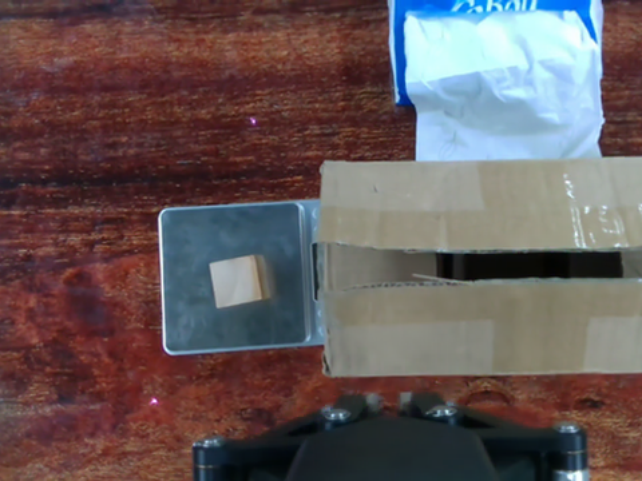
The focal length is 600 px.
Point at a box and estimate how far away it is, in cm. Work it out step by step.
Pixel: (518, 266)
Edges: (541, 161), (544, 374)
Size in pixels = √((544 - 541)² + (374 - 161)²) = 213 px
Actual size ≈ 11.0 cm
Depth = focal length × actual size / size in pixels = 600 × 11.0 / 213 = 31.0 cm
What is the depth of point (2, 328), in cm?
44.8
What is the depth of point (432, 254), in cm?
29.5
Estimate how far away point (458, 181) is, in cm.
31.2
